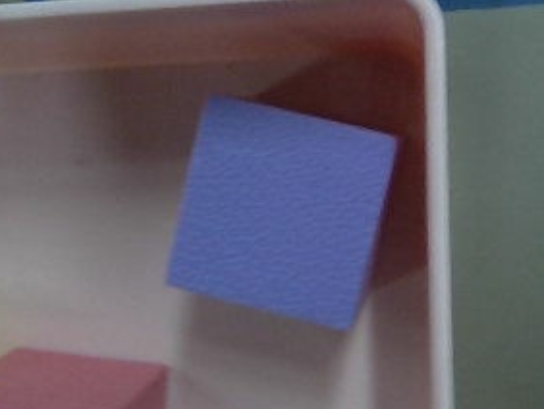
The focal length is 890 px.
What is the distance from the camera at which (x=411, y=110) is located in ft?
1.065

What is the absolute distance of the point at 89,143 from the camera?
35.2 centimetres

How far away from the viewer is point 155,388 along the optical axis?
34.1cm

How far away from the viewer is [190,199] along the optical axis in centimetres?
28.3

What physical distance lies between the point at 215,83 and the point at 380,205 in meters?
0.099

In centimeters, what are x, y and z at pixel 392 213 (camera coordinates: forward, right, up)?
(33.0, 4.5, -0.3)

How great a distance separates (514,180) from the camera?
0.319 metres

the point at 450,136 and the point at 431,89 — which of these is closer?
the point at 431,89

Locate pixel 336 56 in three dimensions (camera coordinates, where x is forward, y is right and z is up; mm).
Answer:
(328, 24, 55)

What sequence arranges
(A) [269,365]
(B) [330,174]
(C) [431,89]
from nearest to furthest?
(C) [431,89] < (B) [330,174] < (A) [269,365]

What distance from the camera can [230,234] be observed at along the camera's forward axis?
280mm

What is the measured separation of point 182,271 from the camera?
0.285 meters

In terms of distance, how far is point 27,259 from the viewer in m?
0.362

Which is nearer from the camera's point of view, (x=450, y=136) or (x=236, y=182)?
(x=236, y=182)

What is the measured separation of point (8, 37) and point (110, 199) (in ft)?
0.302

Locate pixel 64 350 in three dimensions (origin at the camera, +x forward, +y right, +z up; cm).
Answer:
(36.3, -7.9, -5.6)

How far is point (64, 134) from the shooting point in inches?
13.93

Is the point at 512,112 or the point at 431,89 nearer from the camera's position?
the point at 431,89

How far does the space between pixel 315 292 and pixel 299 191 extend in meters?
0.031

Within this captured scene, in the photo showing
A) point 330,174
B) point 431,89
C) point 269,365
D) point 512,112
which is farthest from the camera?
point 269,365

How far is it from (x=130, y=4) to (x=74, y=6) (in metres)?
0.015

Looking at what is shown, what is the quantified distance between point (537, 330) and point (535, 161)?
2.46 inches

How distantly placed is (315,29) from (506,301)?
0.124 metres
